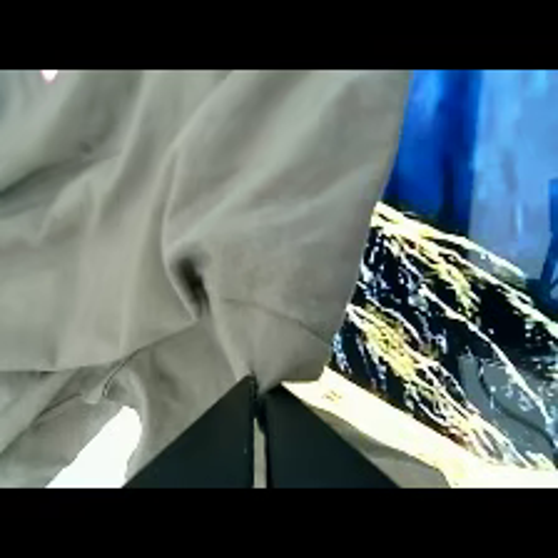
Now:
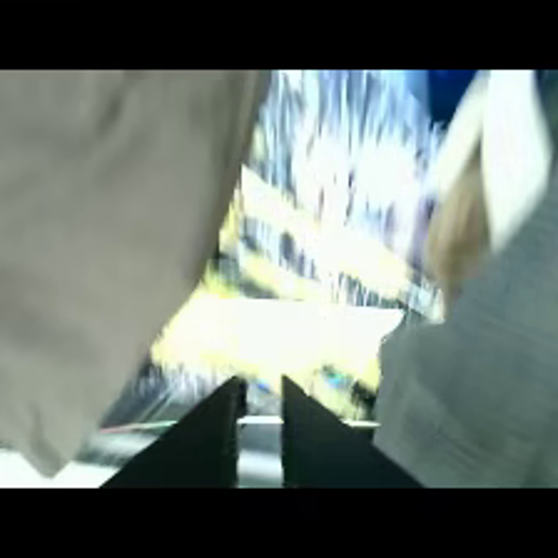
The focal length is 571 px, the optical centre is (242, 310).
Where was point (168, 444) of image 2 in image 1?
on the gripper
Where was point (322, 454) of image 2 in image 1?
on the gripper
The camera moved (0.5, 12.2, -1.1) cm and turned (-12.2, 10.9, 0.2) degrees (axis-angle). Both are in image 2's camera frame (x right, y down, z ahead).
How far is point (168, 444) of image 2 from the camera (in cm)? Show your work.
In image 1: it moves with the camera, so can't triangulate
Depth by eye ≈ 14.8 cm
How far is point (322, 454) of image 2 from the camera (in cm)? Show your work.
In image 1: it moves with the camera, so can't triangulate
Depth by eye ≈ 13.5 cm
